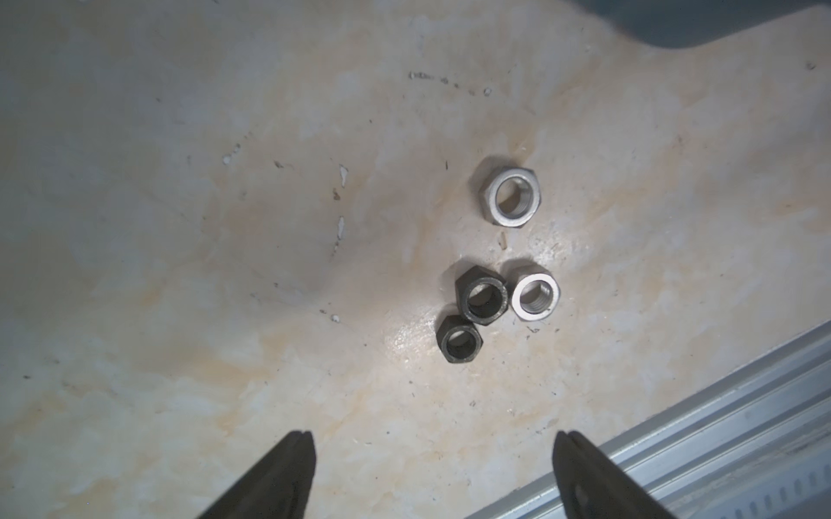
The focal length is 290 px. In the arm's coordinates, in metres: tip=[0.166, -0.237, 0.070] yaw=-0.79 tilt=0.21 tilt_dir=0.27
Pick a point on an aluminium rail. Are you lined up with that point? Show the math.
Aluminium rail: at (719, 427)
Spot straight below the gripper: (413, 342)
Offset right in the image ≈ 0.201 m
Offset up in the image ≈ -0.070 m
Image right, in the arm's axes = (cos(yaw), sin(yaw)) = (cos(-0.79), sin(-0.79)) = (0.704, -0.710)
Image up, in the arm's axes = (-sin(yaw), cos(yaw)) = (0.710, 0.704)
Move = offset right × image right + offset up × image up = 0.201 × (0.704, -0.710) + (-0.070) × (0.710, 0.704) = (0.092, -0.192) m
Target = tip + move = (0.166, -0.237) + (0.092, -0.192) = (0.258, -0.429) m
Length of the move = √(0.092² + (-0.192)²) = 0.213 m
Lined up (within 0.02 m)? 0.213 ≥ 0.02, so no
